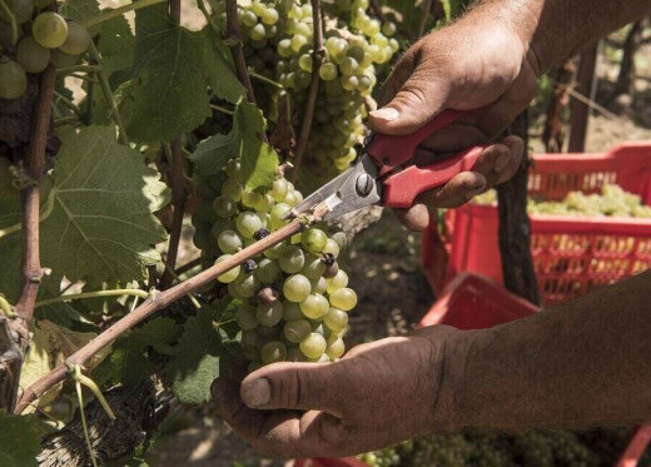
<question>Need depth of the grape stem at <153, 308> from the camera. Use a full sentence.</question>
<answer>The grape stem at <153, 308> lies at roughly 61.9 cm from the camera.</answer>
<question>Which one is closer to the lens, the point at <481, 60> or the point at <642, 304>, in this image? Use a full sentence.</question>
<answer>From the camera's viewpoint, the closer of the point at <481, 60> and the point at <642, 304> is the point at <642, 304>.</answer>
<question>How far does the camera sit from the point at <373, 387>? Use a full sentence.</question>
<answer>From the look of it, the point at <373, 387> is 66.0 cm from the camera.</answer>
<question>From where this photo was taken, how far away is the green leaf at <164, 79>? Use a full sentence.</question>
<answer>Relative to the camera, the green leaf at <164, 79> sits at a depth of 73.0 cm.</answer>
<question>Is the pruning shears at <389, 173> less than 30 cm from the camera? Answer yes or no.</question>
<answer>no</answer>
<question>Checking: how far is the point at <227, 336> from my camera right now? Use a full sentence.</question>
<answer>Along the camera's viewing axis, the point at <227, 336> is 70.8 cm out.</answer>
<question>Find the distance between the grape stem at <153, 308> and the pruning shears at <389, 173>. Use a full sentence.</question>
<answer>The 3D distance between the grape stem at <153, 308> and the pruning shears at <389, 173> comes to 20.0 cm.</answer>
